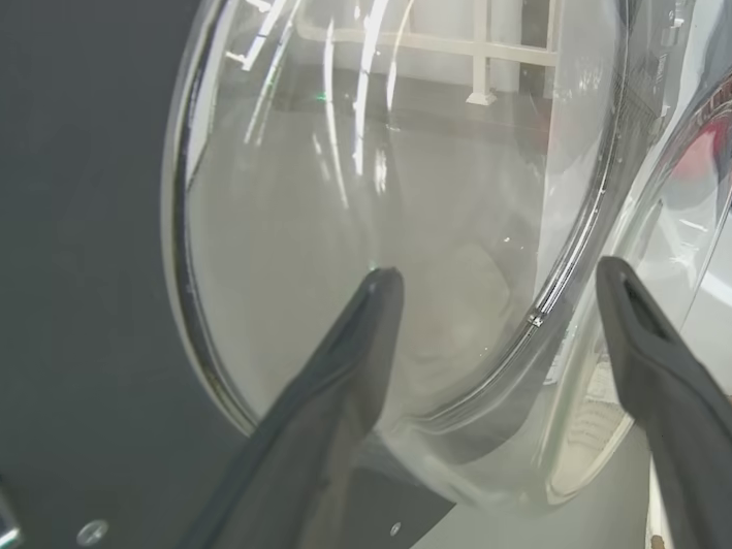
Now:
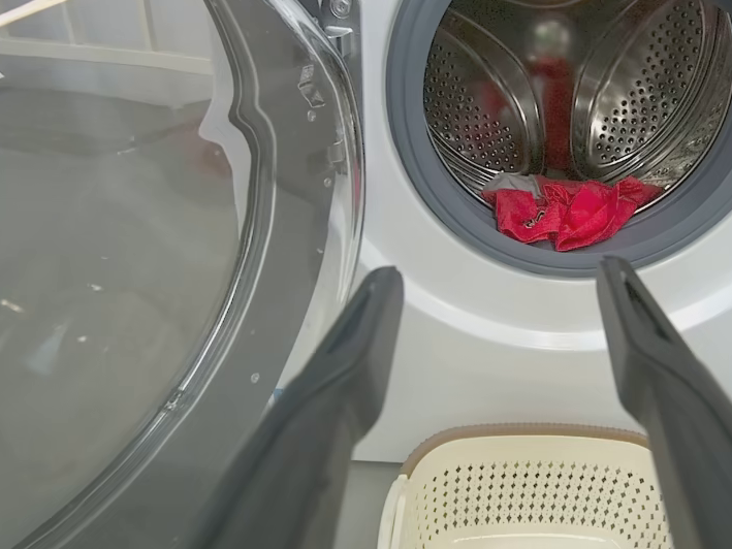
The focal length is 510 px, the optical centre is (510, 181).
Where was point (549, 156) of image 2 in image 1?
out of view
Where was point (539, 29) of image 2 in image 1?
out of view
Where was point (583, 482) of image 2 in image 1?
out of view
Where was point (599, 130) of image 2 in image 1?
out of view
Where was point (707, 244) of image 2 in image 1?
out of view
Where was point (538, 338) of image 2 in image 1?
out of view
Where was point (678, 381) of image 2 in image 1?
on the gripper
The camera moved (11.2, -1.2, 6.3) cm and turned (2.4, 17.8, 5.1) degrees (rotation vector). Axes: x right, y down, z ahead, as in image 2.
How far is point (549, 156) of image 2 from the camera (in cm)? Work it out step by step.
Match in image 1: out of view, so can't triangulate
Depth ~ 78.8 cm
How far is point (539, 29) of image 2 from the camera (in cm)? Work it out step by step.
Match in image 1: out of view, so can't triangulate
Depth ~ 70.0 cm
